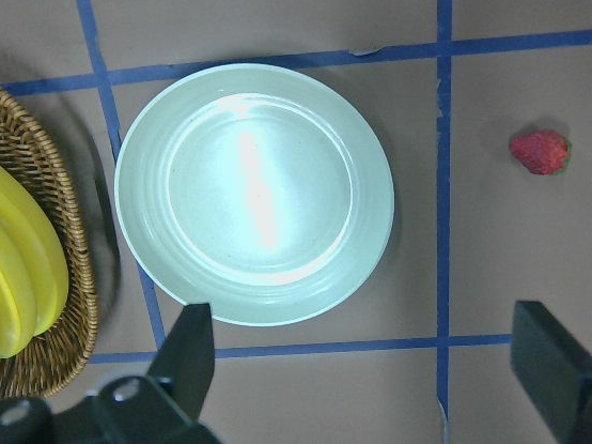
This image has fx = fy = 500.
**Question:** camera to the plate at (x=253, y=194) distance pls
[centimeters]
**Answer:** Roughly 36.8cm.

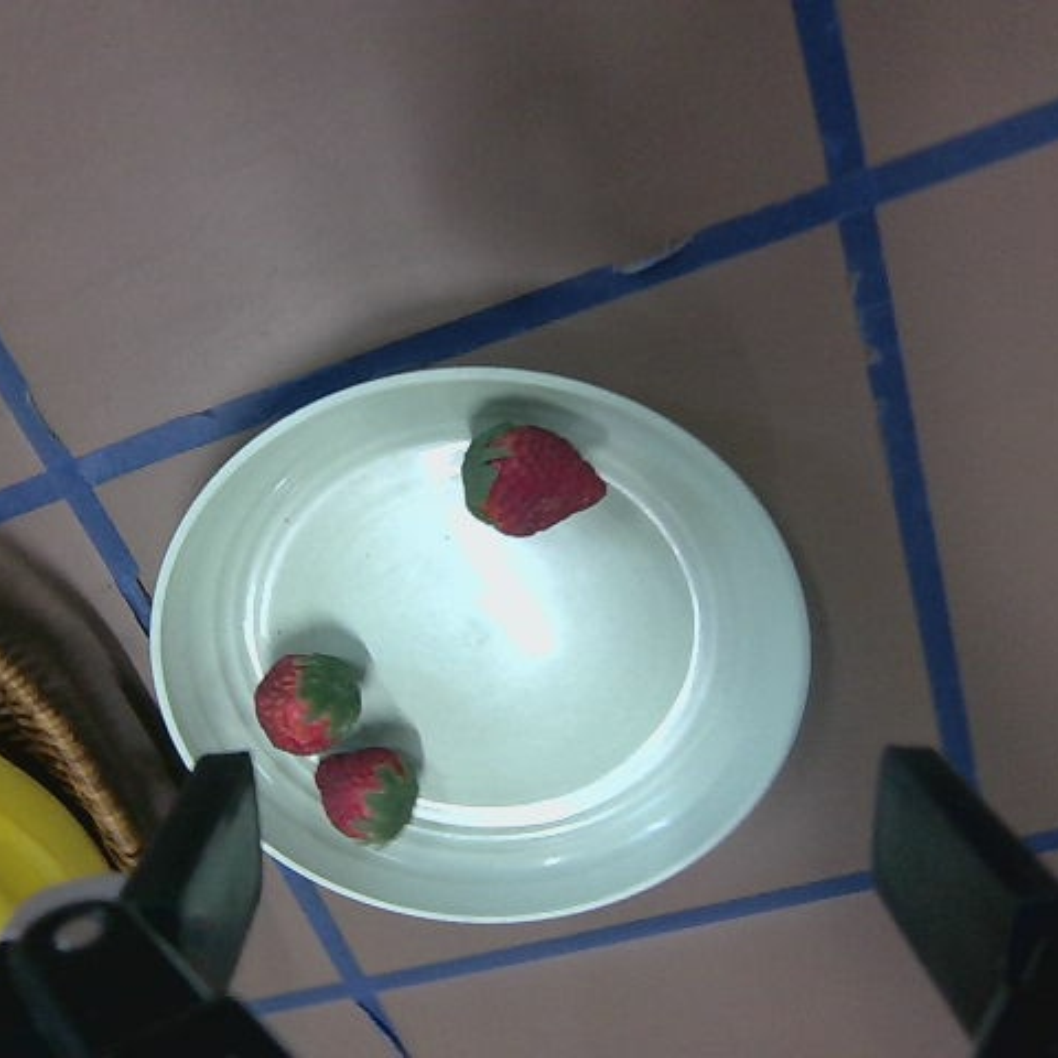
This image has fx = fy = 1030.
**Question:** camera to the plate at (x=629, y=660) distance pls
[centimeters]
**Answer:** Roughly 32.5cm.

